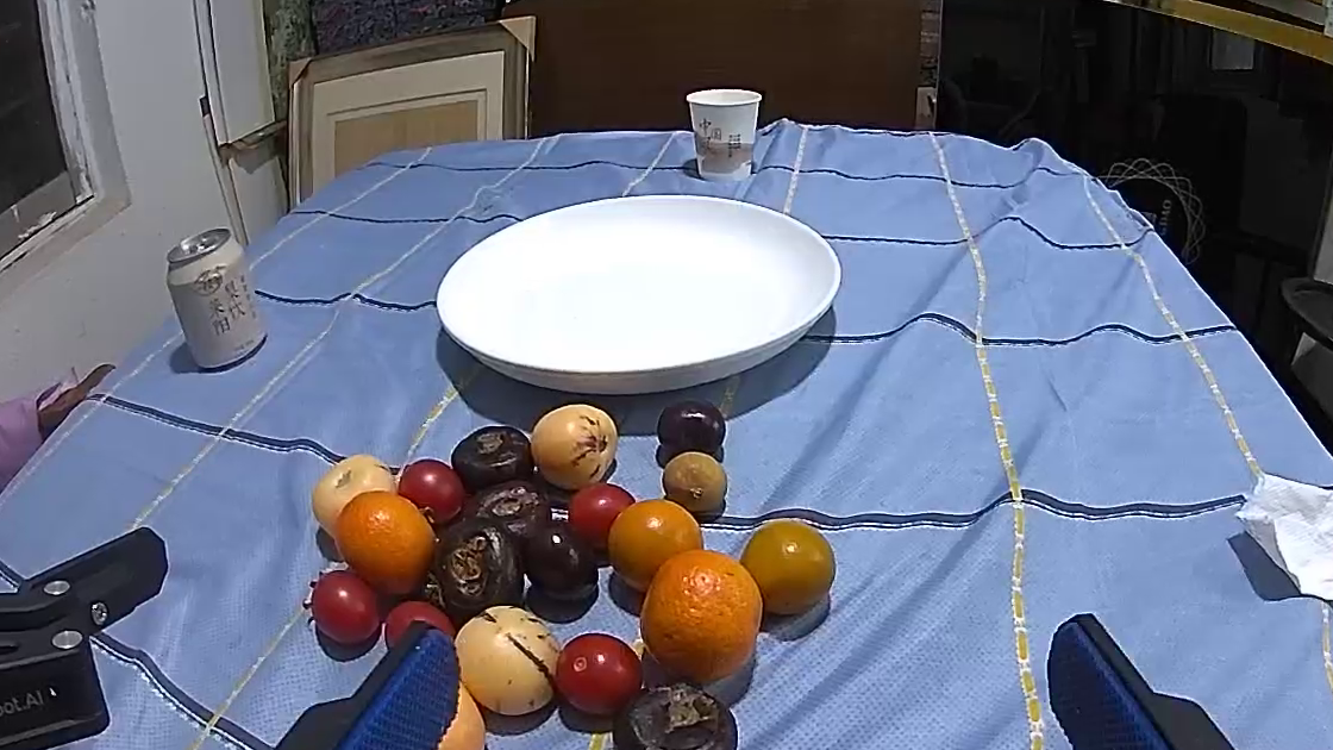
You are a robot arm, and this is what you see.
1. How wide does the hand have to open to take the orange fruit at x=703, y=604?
The estimated width of the orange fruit at x=703, y=604 is 4.0 centimetres.
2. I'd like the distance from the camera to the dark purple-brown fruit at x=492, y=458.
From the viewpoint of this photo, the dark purple-brown fruit at x=492, y=458 is 33.0 centimetres away.
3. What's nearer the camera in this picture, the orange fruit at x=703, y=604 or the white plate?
From the camera's viewpoint, the closer of the orange fruit at x=703, y=604 and the white plate is the orange fruit.
